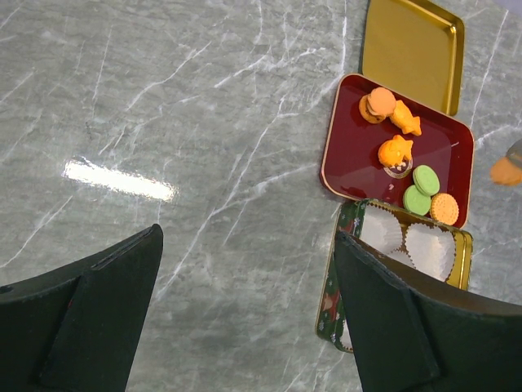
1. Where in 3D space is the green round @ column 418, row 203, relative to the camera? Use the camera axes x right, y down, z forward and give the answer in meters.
0.218, 0.008, 0.437
